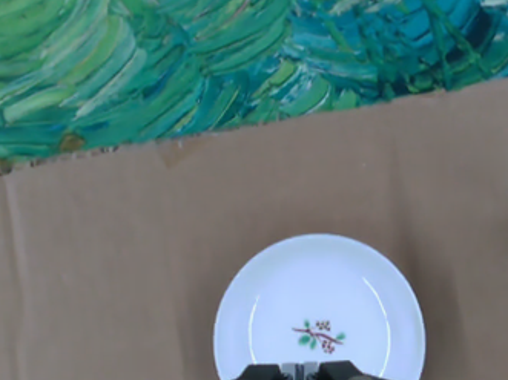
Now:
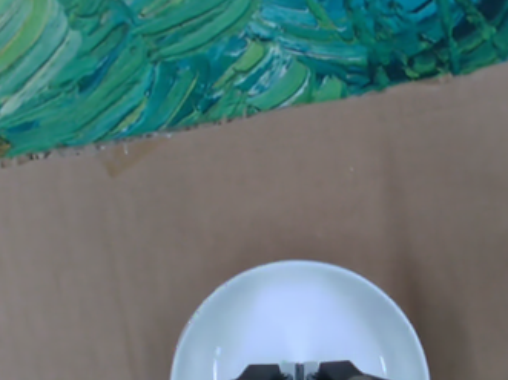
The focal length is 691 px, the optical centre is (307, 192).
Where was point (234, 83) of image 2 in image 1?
[269, 94]
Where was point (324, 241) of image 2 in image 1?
[340, 223]
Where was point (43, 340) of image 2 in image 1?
[105, 302]
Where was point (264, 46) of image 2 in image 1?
[294, 65]
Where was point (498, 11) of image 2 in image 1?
[481, 41]
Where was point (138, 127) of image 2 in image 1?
[190, 128]
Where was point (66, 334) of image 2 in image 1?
[125, 297]
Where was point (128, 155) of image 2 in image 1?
[181, 150]
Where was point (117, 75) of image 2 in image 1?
[174, 85]
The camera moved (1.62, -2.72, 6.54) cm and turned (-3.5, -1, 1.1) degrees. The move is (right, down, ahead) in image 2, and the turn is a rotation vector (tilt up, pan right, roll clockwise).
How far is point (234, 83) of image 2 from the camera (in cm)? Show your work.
Same point in image 1: (269, 94)
Lens distortion: small
Without the rotation = (269, 94) rotated by (3.5, 1, -1.1) degrees = (278, 51)
Parallax in x = 278 - 234 = 44 px
Pixels from centre = 278 - 307 = -29 px
Depth = (focal length · move right - pixels from centre · move ahead) / parallax = (691 · 1.62 - (-29) · 6.54) / 44 = (1119.42 - (-189.66)) / 44 = 1309.08 / 44 = 29.8 cm
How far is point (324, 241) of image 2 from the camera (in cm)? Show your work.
Same point in image 1: (340, 223)
Lens distortion: small
Without the rotation = (340, 223) rotated by (3.5, 1, -1.1) degrees = (352, 180)
Parallax in y = 180 - 241 = -61 px
Pixels from centre = 180 - 192 = -12 px
Depth = (focal length · move down - pixels from centre · move ahead) / parallax = (691 · (-2.72) - (-12) · 6.54) / (-61) = (-1879.52 - (-78.48)) / (-61) = -1801.04 / (-61) = 29.5 cm
